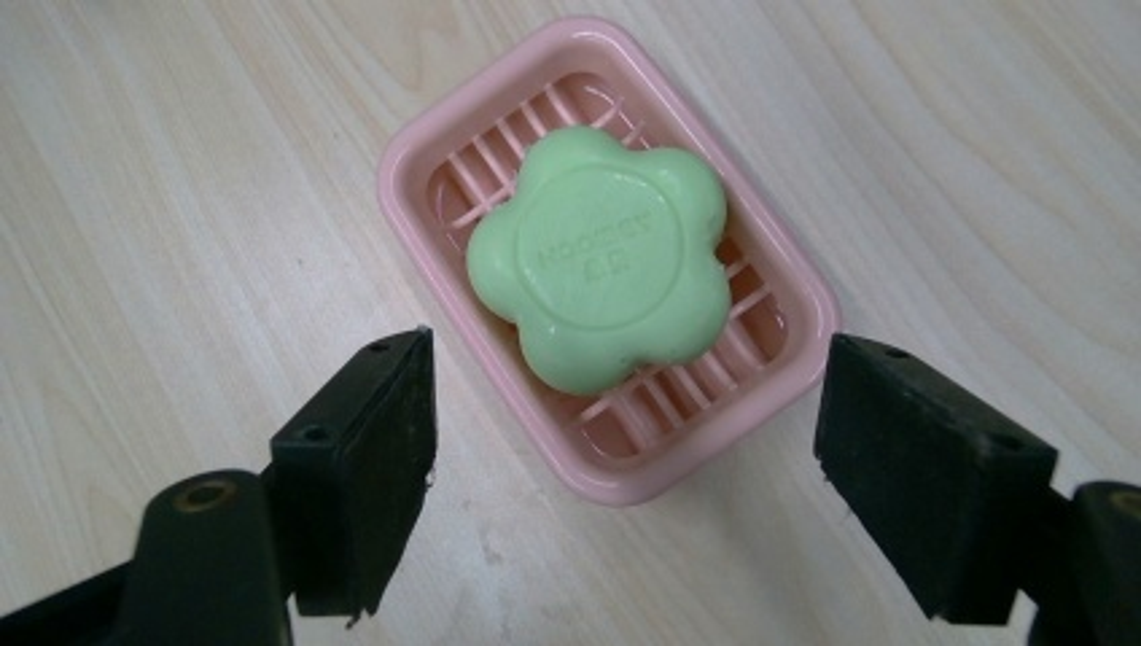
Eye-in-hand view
check: width of the green flower-shaped soap at (598, 257) < 1 in? Return a boolean. Answer: false
Between the green flower-shaped soap at (598, 257) and the pink slatted soap dish at (787, 289), what's the distance in inches? Leave out the unit. Answer: 2.1
